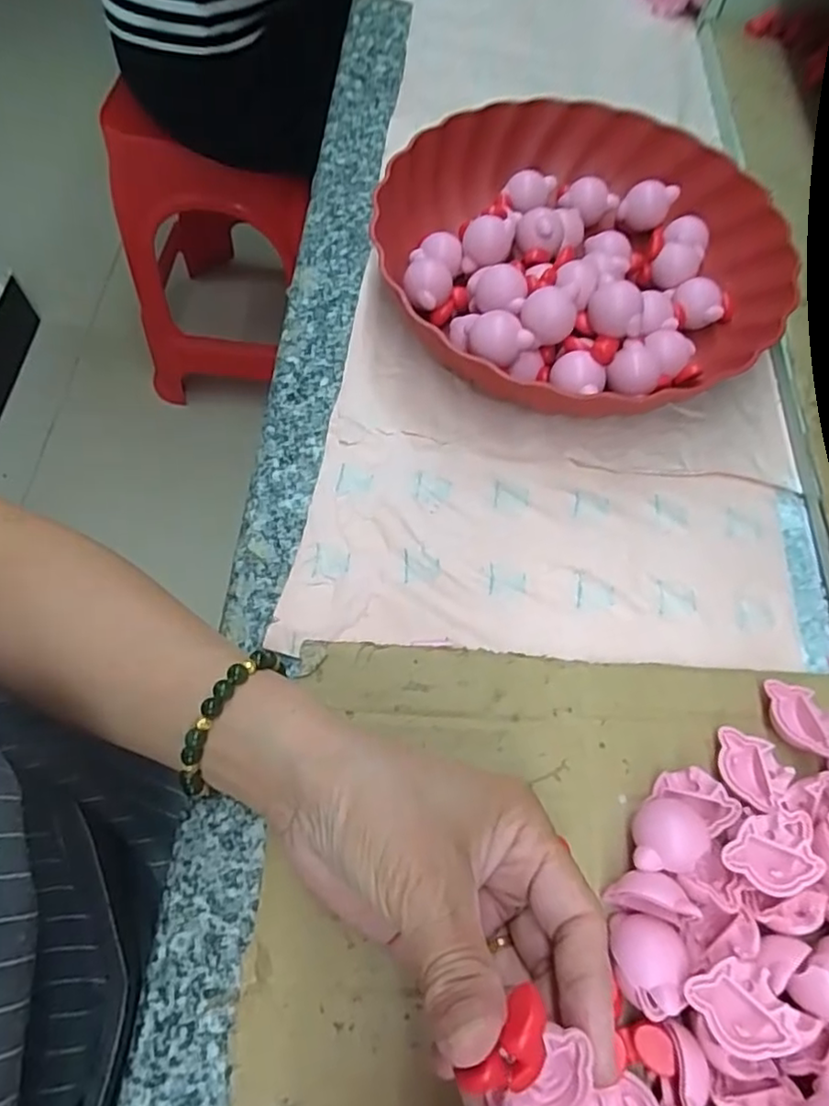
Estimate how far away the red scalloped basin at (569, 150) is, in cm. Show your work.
Endpoints: (376, 255), (798, 255)
Actual span ~ 26.0 cm
Apparent span = 798 - 376 = 422 px
Focal length ~ 630 px
Distance from the camera = focal length * actual span / apparent span = 630 * 26.0 / 422 = 38.8 cm
